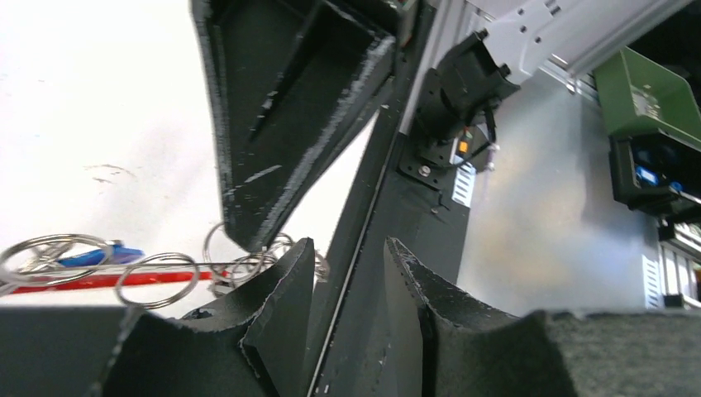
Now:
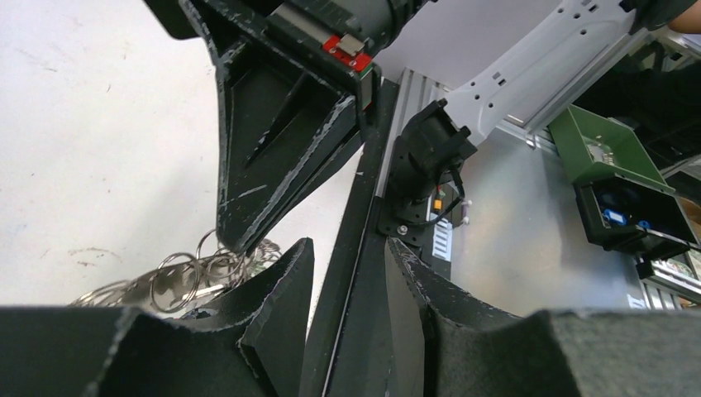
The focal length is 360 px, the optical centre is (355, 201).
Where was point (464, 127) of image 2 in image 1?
[504, 66]
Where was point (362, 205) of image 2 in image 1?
[384, 141]
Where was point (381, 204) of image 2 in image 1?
[405, 142]
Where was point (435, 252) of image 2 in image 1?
[455, 196]
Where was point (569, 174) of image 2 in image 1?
[608, 126]
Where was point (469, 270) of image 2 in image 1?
[488, 217]
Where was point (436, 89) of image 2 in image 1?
[476, 17]
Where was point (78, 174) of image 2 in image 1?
[89, 84]
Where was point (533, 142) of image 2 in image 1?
[574, 87]
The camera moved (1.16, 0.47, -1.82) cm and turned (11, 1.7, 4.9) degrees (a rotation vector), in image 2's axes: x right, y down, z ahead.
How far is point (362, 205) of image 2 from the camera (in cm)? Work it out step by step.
In image 1: (384, 141)
Lens distortion: small
Corrected for the turn = (384, 141) rotated by (-11, -1.7, -4.9) degrees = (371, 209)
Disparity in x = 371 − 362 = 9 px, too small to triangulate
Depth ≈ 50.3 cm
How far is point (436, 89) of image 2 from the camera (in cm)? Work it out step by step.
In image 1: (476, 17)
Lens distortion: small
Corrected for the turn = (476, 17) rotated by (-11, -1.7, -4.9) degrees = (444, 90)
Disparity in x = 444 − 436 = 8 px, too small to triangulate
Depth ≈ 72.3 cm
